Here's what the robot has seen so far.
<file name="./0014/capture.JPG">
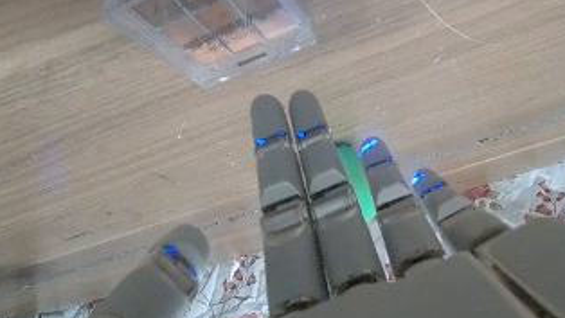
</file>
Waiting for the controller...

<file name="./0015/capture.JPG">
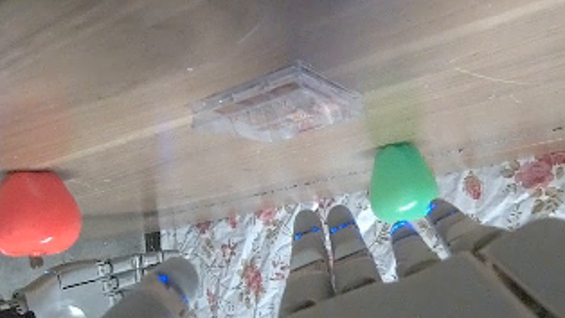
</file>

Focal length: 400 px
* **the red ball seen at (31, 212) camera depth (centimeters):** 31.4
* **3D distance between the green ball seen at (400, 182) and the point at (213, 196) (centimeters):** 30.7
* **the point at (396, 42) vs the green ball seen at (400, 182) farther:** green ball seen at (400, 182)
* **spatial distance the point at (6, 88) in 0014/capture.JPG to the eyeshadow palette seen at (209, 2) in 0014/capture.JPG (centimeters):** 12.3
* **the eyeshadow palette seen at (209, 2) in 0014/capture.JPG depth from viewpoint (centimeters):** 18.9
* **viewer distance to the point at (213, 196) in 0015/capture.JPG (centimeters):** 60.0
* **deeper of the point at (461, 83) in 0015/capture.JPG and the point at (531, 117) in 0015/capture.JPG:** point at (531, 117) in 0015/capture.JPG
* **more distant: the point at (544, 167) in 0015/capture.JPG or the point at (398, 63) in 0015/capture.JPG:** point at (544, 167) in 0015/capture.JPG
